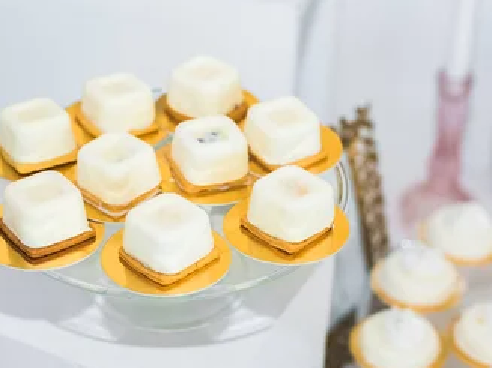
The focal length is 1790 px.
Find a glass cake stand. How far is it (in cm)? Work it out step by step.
Pixel: (175, 305)
Edges: (48, 275), (310, 269)
Span in the image = √((310 - 48)² + (275 - 269)²) = 262 px
Real span ≈ 17.6 cm
Distance = focal length × real span / span in the image = 1790 × 17.6 / 262 = 120.2 cm
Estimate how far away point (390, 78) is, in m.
1.759
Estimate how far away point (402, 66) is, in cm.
177.2
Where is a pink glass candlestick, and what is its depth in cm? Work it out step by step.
Pixel: (443, 155)
Edges: (414, 232), (465, 77)
Span in the image = √((465 - 414)² + (232 - 77)²) = 163 px
Real span ≈ 14.3 cm
Distance = focal length × real span / span in the image = 1790 × 14.3 / 163 = 157.0 cm
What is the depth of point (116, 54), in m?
1.411
